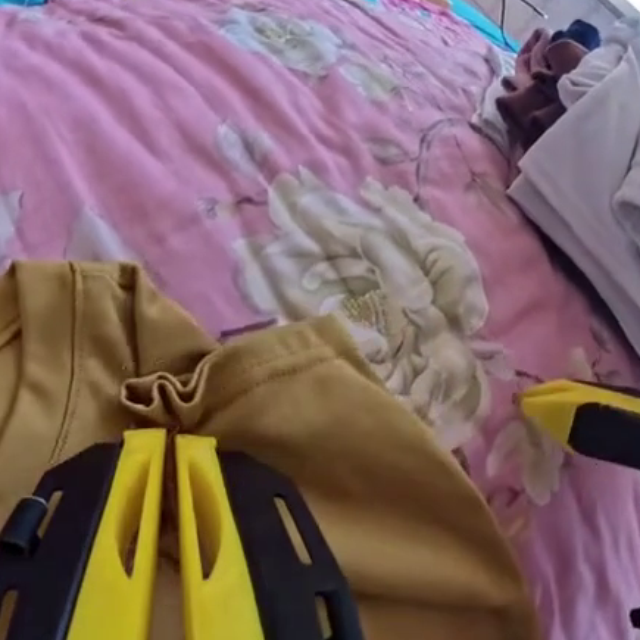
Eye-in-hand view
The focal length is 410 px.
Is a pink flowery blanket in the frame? yes
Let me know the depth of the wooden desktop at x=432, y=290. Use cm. can't see any wooden desktop
